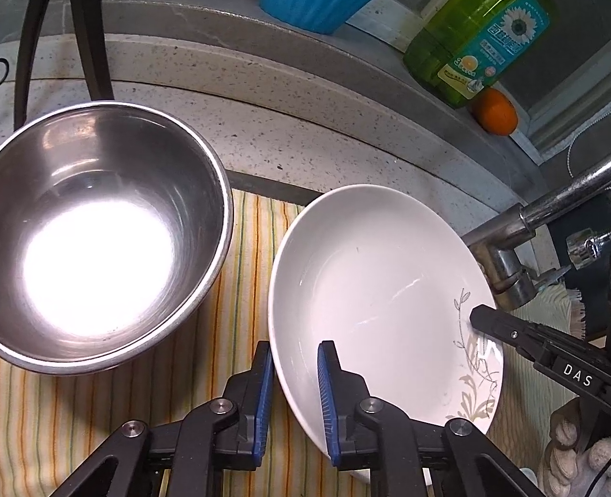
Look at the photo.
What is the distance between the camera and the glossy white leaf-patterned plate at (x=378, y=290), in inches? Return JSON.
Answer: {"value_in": 7.2}
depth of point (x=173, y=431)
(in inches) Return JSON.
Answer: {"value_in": 2.5}
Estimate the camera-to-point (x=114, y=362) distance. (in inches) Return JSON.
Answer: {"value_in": 2.3}
